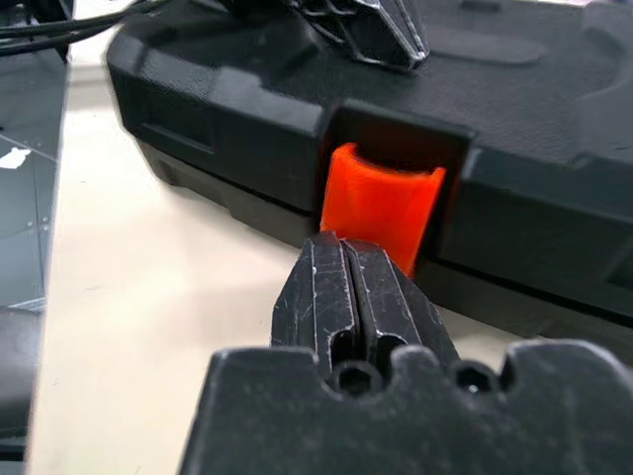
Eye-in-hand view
Query: What's the distance to the surface at (x=427, y=428) from the camera position (millimetres)? Digits only.
Result: 43
Query: What is the depth value of the surface at (x=201, y=107) (millimetres)? Digits only.
Result: 118
Query: Pick the nearer of the surface at (x=590, y=171) and the surface at (x=227, y=279).
Result: surface at (x=590, y=171)
Query: How far is the surface at (x=117, y=296) from me, looking through this camera (millimetres)? Digits only.
Result: 143
Query: Work out how far the surface at (x=219, y=16) is from the camera's viewpoint. Answer in millimetres. Digits only.
Result: 133
Query: Judging from the image, how far is the surface at (x=590, y=171) from the surface at (x=227, y=279) (millimetres)? Digits only.
Result: 115
